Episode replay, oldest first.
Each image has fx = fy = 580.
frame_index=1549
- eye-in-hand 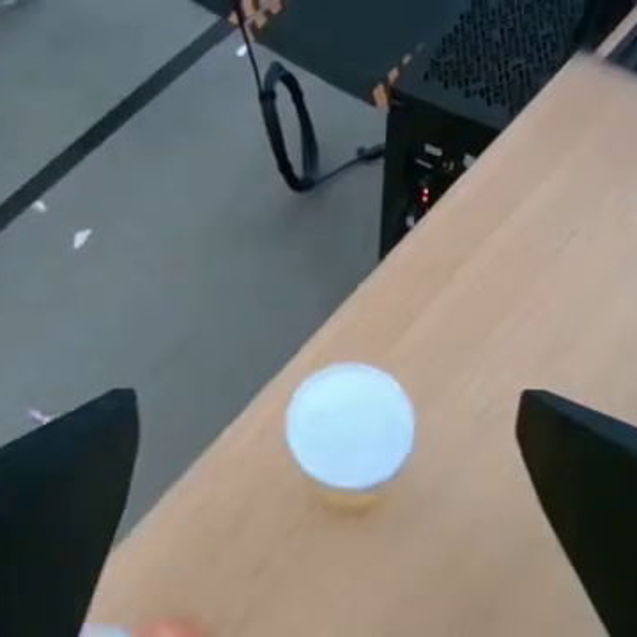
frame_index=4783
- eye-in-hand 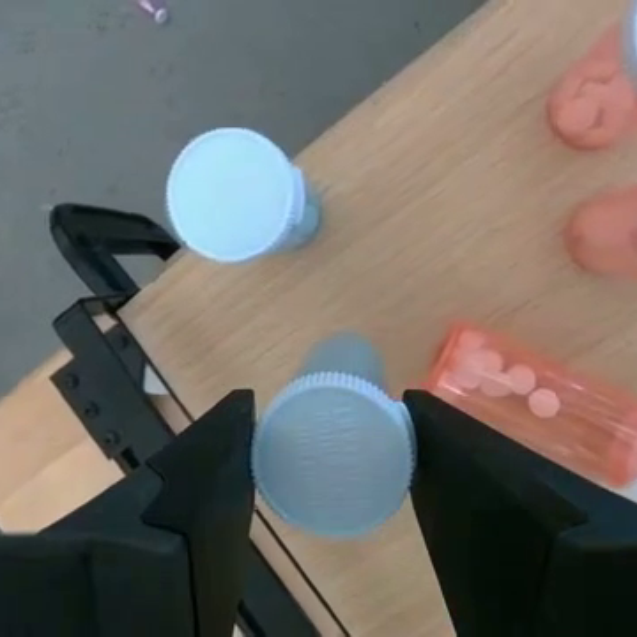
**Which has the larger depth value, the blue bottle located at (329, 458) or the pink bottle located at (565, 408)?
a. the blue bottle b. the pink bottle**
b. the pink bottle

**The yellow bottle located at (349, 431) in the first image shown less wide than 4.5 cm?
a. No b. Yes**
b. Yes

